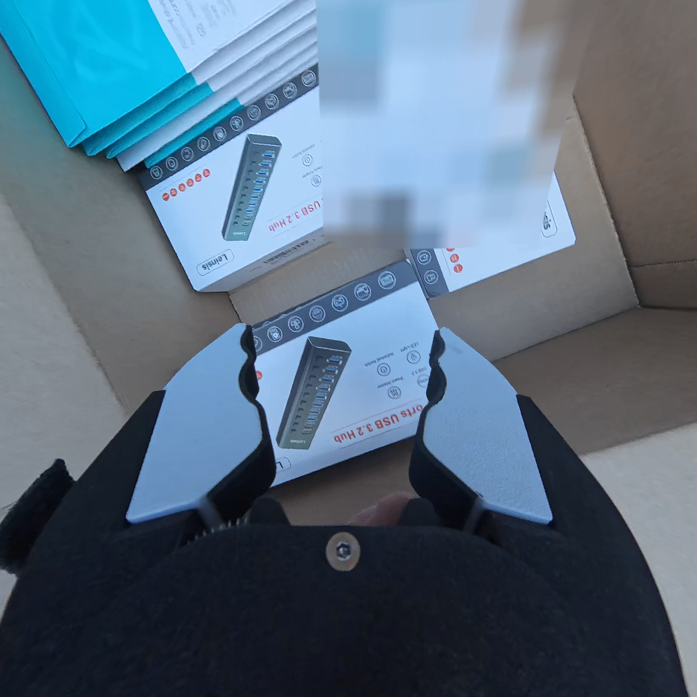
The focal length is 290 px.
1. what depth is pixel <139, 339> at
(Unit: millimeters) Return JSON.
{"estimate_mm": 191}
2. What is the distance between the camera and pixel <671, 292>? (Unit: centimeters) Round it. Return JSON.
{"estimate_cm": 23}
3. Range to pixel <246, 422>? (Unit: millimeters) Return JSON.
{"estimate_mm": 76}
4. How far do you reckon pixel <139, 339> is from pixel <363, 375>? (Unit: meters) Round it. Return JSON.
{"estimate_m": 0.15}
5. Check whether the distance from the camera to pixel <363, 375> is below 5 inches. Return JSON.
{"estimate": false}
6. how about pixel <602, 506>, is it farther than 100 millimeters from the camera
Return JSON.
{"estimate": false}
